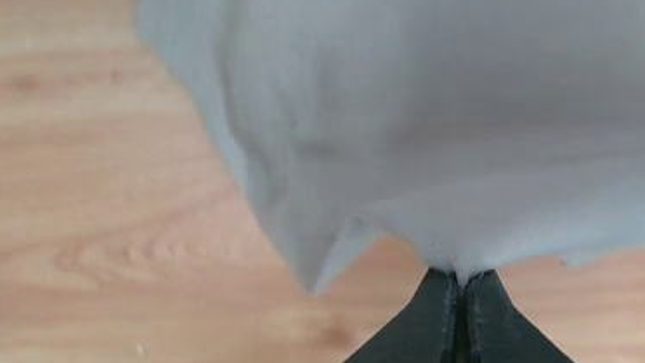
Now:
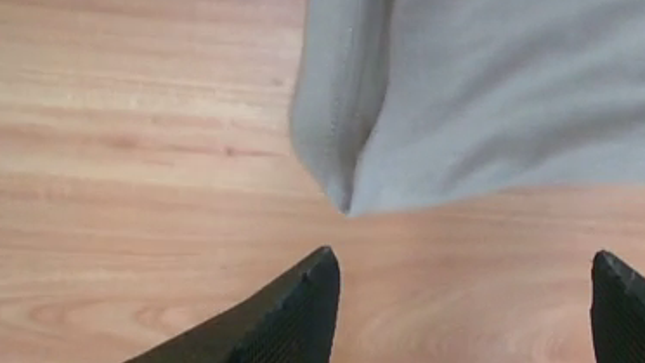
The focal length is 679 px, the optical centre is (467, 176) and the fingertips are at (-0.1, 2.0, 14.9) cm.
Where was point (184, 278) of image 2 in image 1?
[94, 213]
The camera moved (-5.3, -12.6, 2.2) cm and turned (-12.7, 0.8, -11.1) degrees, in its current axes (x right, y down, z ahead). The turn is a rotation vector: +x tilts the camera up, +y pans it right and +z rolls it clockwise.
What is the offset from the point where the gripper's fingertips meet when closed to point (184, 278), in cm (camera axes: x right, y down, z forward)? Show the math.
In image 1: (94, 213)
Lens distortion: small
Corrected for the turn = (94, 213) rotated by (12.7, -0.8, 11.1) degrees = (87, -15)
Parallax in y = -15 - 278 = -293 px
Pixels from centre = -15 - 176 = -191 px
Depth = (focal length * move down - pixels from centre * move ahead) / parallax = (679 * (-12.6) - (-191) * 2.2) / (-293) = (-8555.4 - (-420.2)) / (-293) = -8135.2 / (-293) = 27.8 cm
Right of the camera = (x - centre x) * depth / focal length = (184 - 467) * 27.8 / 679 = -11.6 cm
Down from the camera = (y - centre y) * depth / focal length = (278 - 176) * 27.8 / 679 = 4.2 cm
From the fingertips = (right, down, depth) - fingertips = (-11.6, 4.2, 27.8) - (-0.1, 2.0, 14.9) = (-11.5, 2.2, 12.9) cm
Would the fingertips close on that exact spot? no
